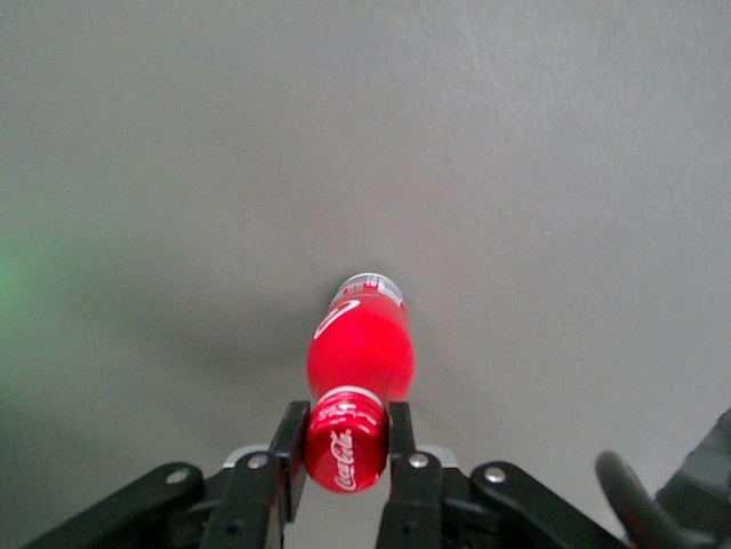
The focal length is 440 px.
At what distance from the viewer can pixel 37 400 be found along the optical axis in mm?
355

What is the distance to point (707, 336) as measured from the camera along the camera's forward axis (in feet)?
1.12

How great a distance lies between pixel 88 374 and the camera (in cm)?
35.0

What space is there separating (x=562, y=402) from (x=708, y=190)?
0.19 m

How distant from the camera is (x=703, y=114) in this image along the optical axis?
30.5 cm

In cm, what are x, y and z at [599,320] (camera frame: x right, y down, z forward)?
(17.7, 3.5, 33.9)

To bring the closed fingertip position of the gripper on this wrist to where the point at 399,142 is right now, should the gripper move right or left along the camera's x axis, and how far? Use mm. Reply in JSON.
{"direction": "right", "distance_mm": 30}

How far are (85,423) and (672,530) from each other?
1.317 feet

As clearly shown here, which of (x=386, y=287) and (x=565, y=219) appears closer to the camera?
(x=386, y=287)

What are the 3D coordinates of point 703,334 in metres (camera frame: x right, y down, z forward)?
(0.261, 0.047, 0.342)

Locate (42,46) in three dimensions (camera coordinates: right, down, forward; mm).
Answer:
(-222, -155, 296)

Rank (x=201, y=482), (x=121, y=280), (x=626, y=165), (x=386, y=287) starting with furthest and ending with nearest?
(x=121, y=280) > (x=626, y=165) > (x=386, y=287) > (x=201, y=482)

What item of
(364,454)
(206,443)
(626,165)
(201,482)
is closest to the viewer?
(201,482)

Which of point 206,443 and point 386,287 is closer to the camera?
point 386,287

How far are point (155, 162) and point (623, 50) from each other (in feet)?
1.09

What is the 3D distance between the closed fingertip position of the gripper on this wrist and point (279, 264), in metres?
0.19

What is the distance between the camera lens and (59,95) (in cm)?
30.3

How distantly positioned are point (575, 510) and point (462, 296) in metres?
0.25

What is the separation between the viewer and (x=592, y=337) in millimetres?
343

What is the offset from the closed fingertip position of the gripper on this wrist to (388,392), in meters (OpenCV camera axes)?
(0.017, -0.007, 0.020)

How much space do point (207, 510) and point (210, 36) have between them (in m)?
0.30

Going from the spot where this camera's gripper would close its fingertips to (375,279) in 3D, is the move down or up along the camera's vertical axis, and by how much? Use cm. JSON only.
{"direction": "up", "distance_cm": 5.0}

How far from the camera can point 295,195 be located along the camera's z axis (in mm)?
318

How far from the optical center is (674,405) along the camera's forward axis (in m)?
0.36

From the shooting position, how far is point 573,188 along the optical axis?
316 millimetres

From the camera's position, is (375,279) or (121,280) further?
(121,280)

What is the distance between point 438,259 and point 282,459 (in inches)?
9.07
